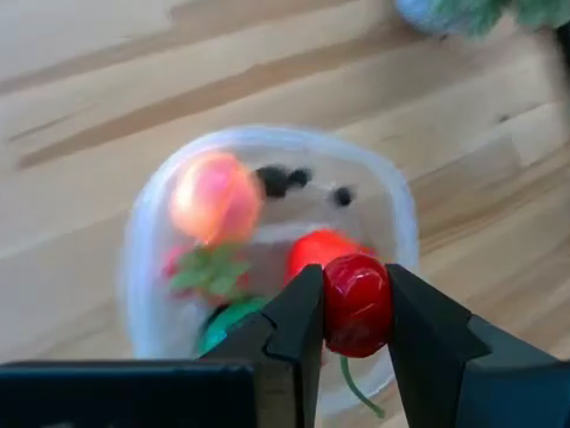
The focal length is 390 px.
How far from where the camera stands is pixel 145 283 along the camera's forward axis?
251mm

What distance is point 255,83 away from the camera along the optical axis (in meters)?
0.27

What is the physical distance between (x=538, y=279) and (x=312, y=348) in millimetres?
331

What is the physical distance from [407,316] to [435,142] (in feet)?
0.83

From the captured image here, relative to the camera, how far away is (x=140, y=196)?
9.93 inches

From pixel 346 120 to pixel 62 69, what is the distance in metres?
0.18

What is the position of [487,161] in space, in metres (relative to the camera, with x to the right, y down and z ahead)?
(0.174, -0.045, 0.313)

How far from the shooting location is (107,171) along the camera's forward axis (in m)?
0.25

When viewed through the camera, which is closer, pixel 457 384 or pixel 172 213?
pixel 457 384

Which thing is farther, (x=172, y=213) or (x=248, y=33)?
(x=248, y=33)

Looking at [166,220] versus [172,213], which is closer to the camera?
[172,213]

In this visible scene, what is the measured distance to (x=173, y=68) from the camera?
0.852 ft

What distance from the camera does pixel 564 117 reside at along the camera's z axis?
0.34m

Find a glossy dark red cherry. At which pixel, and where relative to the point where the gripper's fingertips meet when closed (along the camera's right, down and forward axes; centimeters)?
[356, 306], offset (-0.4, 0.2, -1.7)

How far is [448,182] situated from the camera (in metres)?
0.30

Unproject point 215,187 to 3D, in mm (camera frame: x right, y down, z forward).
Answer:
(-38, -15, 217)

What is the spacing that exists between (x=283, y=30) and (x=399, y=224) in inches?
6.57

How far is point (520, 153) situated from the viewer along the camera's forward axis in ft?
1.06
